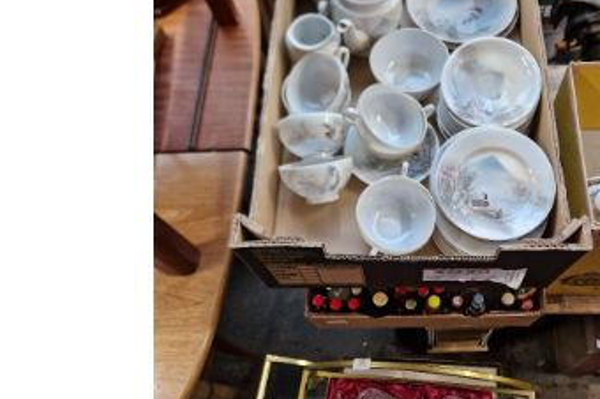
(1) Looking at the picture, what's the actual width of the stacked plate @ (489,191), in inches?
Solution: 8.1 in.
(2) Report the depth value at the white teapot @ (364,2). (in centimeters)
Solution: 121.5 cm.
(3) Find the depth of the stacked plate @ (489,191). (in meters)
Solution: 1.142 m.
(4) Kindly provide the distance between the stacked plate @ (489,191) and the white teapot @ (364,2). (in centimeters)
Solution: 38.9 cm.
